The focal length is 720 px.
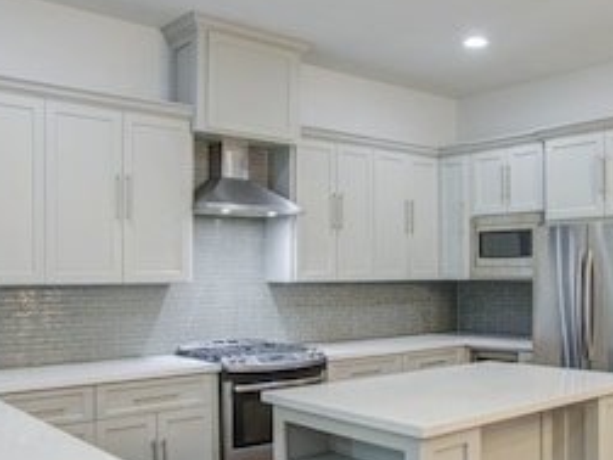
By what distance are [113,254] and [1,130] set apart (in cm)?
83

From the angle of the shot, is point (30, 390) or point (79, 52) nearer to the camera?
point (30, 390)

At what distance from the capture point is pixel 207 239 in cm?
476

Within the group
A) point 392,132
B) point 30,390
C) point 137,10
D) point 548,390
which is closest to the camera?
point 548,390

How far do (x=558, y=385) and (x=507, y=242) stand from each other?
2.34 m

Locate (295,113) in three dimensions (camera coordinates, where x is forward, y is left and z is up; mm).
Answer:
(4702, 57, 743)

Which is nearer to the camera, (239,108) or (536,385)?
(536,385)

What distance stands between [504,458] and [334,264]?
7.50ft

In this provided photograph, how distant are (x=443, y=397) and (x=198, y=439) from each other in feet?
5.55

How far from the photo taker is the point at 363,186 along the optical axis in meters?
5.24

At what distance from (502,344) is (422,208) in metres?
1.24

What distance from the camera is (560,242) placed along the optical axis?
177 inches

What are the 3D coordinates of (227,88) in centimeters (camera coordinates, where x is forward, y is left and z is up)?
(440, 46, 83)

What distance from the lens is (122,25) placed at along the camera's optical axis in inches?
173

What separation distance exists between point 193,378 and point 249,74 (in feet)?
6.14

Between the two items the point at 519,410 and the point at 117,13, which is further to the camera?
the point at 117,13

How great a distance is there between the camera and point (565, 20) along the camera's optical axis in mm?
4296

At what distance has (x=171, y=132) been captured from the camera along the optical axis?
425 centimetres

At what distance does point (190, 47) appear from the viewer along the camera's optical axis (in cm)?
435

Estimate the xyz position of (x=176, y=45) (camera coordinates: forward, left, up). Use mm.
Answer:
(4499, 775, 1110)

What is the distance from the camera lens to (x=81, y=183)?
12.9ft

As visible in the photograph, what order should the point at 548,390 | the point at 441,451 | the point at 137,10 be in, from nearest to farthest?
1. the point at 441,451
2. the point at 548,390
3. the point at 137,10

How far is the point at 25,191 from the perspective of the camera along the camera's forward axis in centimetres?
376
